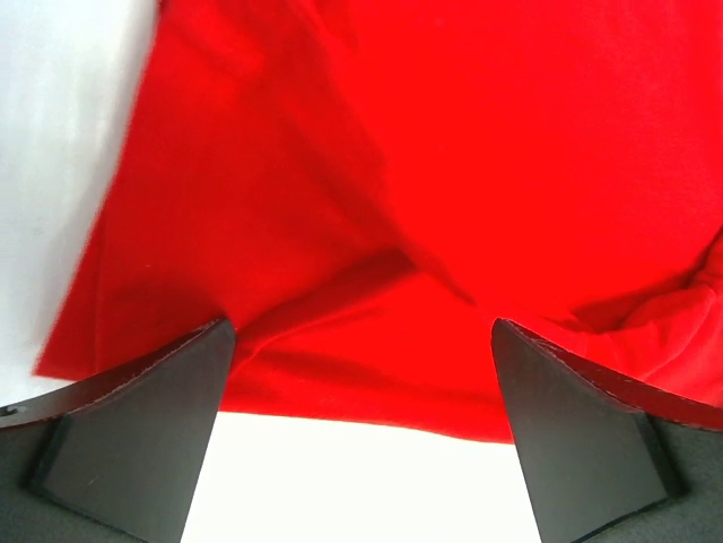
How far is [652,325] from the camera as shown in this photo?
24.5cm

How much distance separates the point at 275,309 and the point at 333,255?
28 millimetres

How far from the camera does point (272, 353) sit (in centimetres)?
15.7

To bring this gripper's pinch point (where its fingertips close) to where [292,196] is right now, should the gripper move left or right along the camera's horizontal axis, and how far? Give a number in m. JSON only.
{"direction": "left", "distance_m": 0.022}

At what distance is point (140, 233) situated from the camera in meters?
0.128

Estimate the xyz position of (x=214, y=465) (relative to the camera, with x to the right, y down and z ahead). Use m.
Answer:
(-0.056, 0.069, 0.163)

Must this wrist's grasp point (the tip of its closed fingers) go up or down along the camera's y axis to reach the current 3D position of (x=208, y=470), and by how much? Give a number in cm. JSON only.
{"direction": "down", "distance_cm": 5.3}

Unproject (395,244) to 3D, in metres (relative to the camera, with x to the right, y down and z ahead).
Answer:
(0.012, -0.013, 0.167)

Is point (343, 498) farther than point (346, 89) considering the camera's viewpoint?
Yes

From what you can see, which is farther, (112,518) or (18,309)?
(18,309)

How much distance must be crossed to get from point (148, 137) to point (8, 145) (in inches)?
1.29

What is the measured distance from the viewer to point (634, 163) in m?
0.218

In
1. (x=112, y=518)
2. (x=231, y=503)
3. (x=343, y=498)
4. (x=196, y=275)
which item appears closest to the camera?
(x=112, y=518)

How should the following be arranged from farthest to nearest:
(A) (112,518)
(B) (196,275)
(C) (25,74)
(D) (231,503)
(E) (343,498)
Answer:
(E) (343,498) → (D) (231,503) → (B) (196,275) → (C) (25,74) → (A) (112,518)

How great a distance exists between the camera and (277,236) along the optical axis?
147 mm

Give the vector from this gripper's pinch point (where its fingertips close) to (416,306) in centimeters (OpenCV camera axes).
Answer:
(2.3, -0.6, 3.0)

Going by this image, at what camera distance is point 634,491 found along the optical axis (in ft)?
0.233

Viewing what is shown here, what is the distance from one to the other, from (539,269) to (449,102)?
0.301 feet

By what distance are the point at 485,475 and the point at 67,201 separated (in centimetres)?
23.5

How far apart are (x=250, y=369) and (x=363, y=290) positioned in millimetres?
49

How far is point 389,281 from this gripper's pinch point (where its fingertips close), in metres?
0.029

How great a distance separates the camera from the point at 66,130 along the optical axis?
0.116m

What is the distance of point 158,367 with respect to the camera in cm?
10.0

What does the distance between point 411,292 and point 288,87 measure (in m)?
0.087

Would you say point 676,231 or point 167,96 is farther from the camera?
point 676,231

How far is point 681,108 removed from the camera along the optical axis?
222 millimetres

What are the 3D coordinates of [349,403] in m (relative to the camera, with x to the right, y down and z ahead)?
(-0.006, 0.049, 0.175)
